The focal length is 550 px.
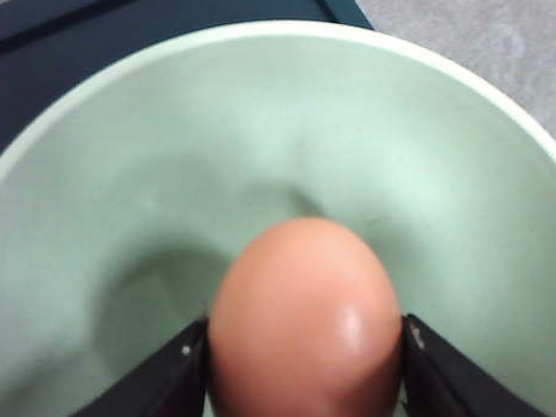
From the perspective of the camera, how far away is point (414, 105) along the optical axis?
0.428 ft

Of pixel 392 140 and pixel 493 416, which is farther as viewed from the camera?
pixel 392 140

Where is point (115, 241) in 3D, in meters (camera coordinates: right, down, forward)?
(-0.041, 0.008, 0.141)

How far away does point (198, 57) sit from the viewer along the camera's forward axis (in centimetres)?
11.9

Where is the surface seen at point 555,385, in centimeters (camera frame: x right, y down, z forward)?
(6.2, 4.0, 12.0)

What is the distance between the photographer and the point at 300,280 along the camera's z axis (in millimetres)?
112

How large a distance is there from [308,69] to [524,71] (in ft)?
0.36

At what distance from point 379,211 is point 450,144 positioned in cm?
3.1

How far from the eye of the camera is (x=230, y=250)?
6.24 inches

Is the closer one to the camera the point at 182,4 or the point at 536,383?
the point at 536,383

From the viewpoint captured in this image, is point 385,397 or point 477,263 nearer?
point 385,397

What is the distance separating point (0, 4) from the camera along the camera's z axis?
17.5 cm

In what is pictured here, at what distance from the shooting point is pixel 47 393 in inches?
5.00

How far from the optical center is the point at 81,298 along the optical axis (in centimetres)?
13.7

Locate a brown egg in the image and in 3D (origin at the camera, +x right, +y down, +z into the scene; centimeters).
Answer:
(304, 351), at (0.5, 2.8, 10.7)

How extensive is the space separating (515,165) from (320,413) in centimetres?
7.1

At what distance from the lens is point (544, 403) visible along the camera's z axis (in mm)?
121

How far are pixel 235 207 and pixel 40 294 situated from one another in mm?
55
